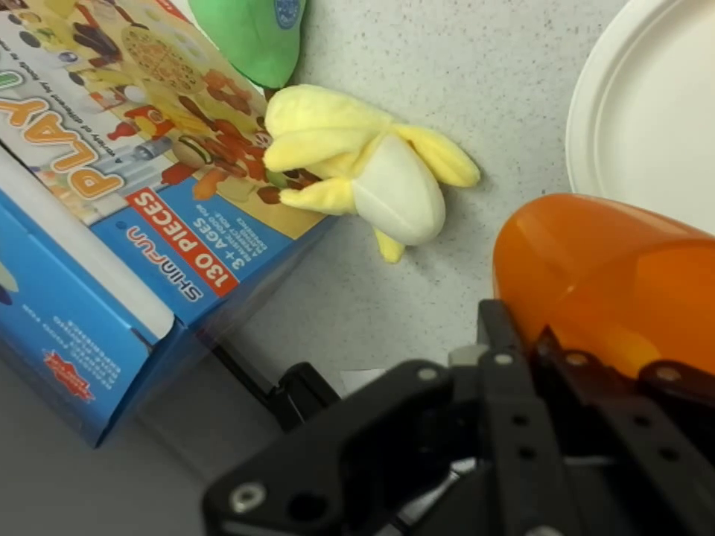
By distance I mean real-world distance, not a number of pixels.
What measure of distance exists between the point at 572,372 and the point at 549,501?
5.1 cm

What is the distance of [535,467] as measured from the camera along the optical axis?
83 mm

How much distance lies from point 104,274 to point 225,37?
0.474ft

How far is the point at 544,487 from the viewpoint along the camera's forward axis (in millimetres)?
78

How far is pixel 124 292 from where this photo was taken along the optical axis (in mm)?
265

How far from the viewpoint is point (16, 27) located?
0.300 m

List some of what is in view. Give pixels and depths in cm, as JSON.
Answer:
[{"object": "plate", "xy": [654, 149], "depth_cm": 26.4}]

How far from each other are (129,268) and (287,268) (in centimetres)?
13.7

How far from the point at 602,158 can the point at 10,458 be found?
1.569 ft

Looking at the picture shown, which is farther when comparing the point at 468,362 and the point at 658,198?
the point at 658,198

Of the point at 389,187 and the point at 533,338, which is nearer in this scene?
the point at 533,338

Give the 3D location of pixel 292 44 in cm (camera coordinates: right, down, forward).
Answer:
(-3.7, -13.1, 32.3)

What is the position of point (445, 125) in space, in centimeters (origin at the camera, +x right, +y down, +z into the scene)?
(5.3, -8.5, 32.3)

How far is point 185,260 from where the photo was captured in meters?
0.286

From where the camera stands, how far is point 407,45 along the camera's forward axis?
0.310 metres

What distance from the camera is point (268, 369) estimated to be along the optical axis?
56.4 cm

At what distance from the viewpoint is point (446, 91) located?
1.023 feet

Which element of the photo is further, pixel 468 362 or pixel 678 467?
pixel 468 362
